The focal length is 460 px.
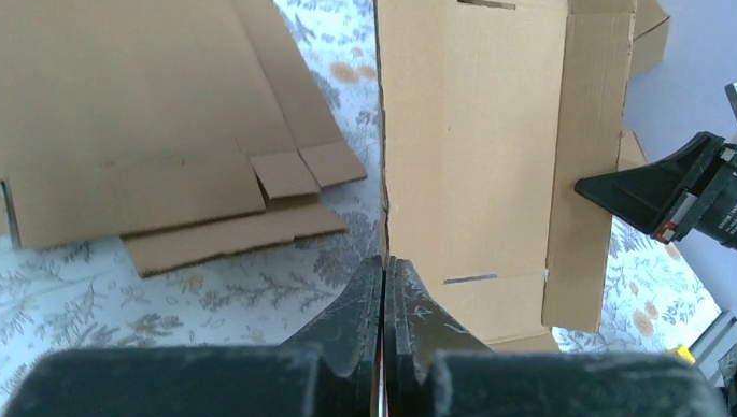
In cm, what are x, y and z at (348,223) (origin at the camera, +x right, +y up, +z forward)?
(-2.0, -1.5, 47.5)

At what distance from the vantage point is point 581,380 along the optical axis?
0.101 feet

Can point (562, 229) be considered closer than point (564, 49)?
No

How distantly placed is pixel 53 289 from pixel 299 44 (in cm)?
39.1

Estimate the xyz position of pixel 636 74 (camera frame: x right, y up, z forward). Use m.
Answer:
(0.467, 0.233, 0.773)

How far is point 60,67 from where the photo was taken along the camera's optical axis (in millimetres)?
413

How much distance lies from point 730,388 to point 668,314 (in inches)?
7.46

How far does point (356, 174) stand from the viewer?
0.487 meters

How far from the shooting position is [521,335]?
0.448 metres

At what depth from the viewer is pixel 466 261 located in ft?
1.354

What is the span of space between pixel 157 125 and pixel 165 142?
0.020m

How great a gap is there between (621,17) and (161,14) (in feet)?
1.493

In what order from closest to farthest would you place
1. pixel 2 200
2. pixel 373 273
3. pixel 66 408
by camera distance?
pixel 66 408
pixel 373 273
pixel 2 200

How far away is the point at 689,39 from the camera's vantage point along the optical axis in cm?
71.8

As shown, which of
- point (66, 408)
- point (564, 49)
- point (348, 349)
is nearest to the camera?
point (66, 408)

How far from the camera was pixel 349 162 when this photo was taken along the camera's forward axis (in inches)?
19.41

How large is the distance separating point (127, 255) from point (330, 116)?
0.254 metres

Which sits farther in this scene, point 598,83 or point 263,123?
point 263,123

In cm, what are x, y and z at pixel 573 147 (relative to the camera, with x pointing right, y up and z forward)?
(19.7, 5.8, 43.1)

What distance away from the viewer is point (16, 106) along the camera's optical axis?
377 millimetres

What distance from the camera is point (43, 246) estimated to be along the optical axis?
1.075ft

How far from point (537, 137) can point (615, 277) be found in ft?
1.113
